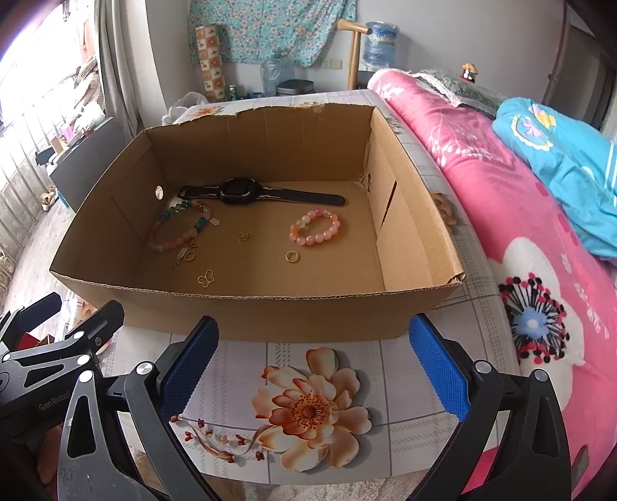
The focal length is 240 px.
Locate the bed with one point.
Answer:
(521, 200)

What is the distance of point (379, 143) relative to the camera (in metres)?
0.22

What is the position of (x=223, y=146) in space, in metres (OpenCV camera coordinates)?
(-0.116, -0.134, 0.259)

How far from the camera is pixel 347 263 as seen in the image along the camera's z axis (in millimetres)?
240

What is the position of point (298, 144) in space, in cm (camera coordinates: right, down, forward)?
(-2.0, -13.2, 26.5)

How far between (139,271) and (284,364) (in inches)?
8.07

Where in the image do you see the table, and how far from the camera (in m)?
[386, 420], 0.154 m

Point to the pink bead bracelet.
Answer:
[315,227]

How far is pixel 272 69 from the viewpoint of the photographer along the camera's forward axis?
4.562 ft

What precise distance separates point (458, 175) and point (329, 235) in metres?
0.25

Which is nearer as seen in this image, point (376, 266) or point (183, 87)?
point (376, 266)

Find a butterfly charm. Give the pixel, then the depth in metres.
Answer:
(206, 278), 0.227 metres

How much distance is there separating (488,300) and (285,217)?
24.5 centimetres

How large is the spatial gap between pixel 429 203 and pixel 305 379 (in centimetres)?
16.4

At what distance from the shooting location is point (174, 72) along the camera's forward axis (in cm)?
116.5

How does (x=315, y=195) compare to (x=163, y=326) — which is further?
(x=315, y=195)

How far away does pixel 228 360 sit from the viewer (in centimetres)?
18.4

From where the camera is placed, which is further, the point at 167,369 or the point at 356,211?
the point at 356,211

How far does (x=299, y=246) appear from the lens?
0.25 metres

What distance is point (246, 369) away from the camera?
0.593 ft

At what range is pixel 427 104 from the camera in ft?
1.45
